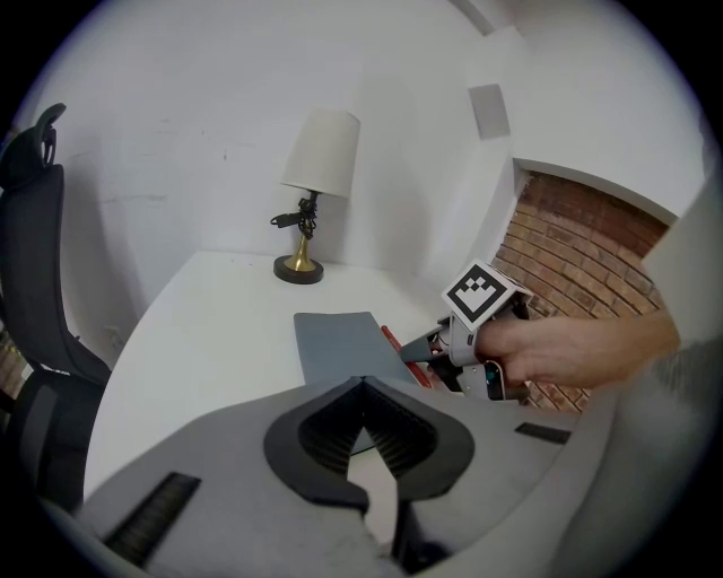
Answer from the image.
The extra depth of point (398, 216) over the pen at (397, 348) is 12.5 inches.
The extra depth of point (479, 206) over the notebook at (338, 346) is 13.6 inches.
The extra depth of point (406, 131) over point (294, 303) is 4.6 inches.
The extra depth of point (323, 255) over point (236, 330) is 13.5 inches.
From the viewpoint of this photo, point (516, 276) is 24.4 inches away.
